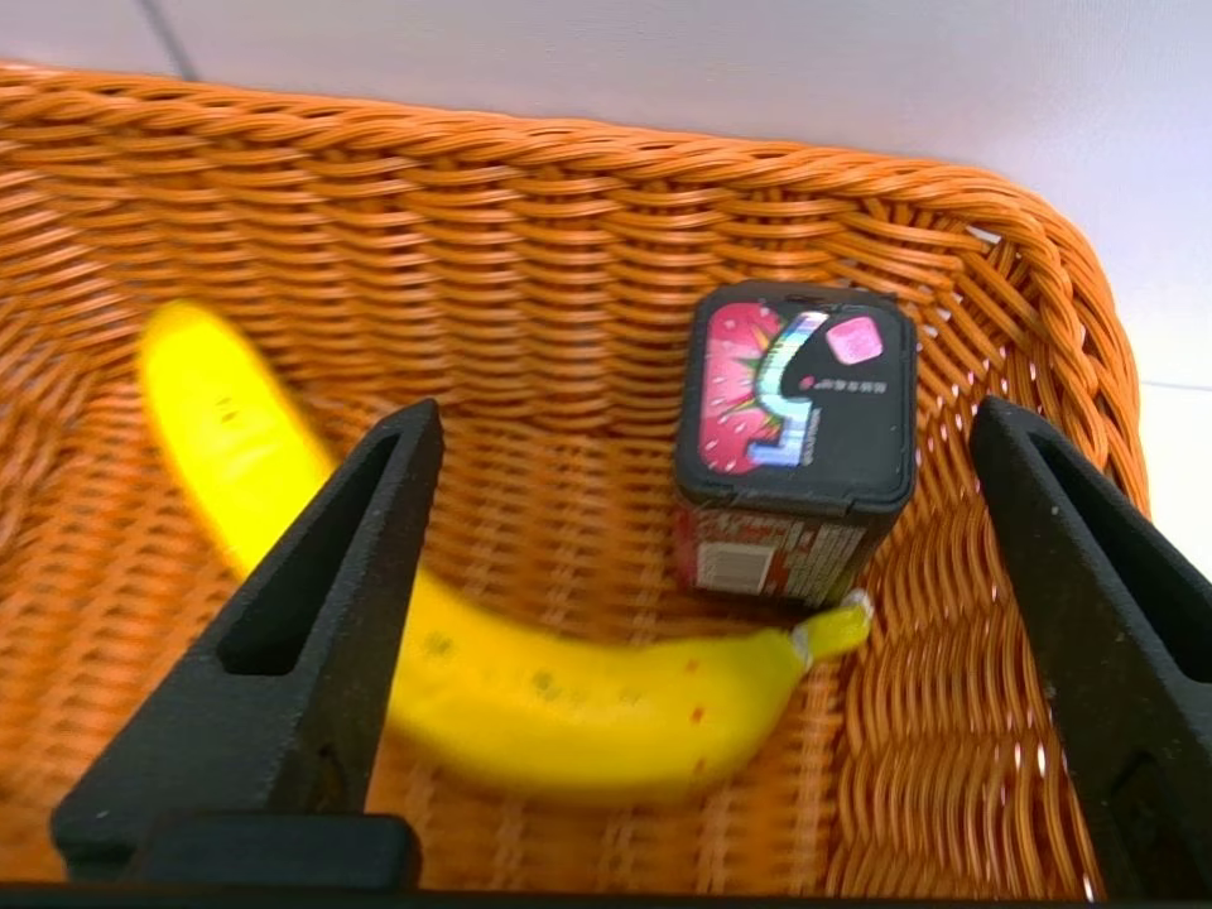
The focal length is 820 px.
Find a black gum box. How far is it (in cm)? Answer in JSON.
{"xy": [797, 427], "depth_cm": 15.6}
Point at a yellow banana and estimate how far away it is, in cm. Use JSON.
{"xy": [572, 721], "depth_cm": 17.8}
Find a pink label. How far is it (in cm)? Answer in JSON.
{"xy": [854, 336], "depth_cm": 16.4}
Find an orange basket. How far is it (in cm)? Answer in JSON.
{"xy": [460, 256], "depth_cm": 20.9}
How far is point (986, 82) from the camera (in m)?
0.18
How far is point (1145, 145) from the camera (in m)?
0.19
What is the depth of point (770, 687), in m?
0.19
